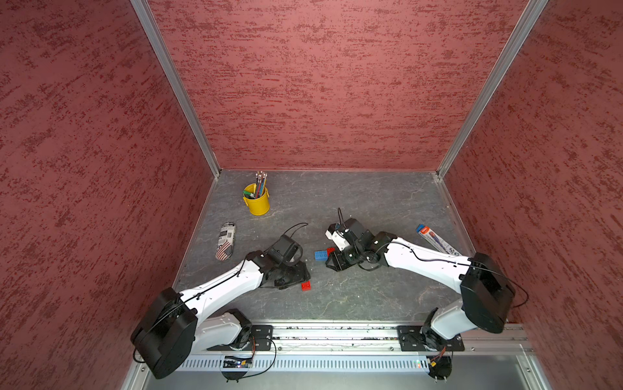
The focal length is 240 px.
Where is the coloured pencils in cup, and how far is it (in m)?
(261, 176), 0.970 m
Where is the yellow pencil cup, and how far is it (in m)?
(260, 205), 1.036 m
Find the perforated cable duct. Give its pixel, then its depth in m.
(271, 364), 0.700 m
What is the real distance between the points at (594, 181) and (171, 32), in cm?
129.0
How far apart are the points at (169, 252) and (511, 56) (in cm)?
141.7
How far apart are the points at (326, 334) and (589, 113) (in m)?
0.946
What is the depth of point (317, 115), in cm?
100.5
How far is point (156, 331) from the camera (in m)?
0.432
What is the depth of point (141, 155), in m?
0.741
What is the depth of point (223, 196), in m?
1.137
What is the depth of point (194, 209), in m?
1.066
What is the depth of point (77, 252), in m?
0.545
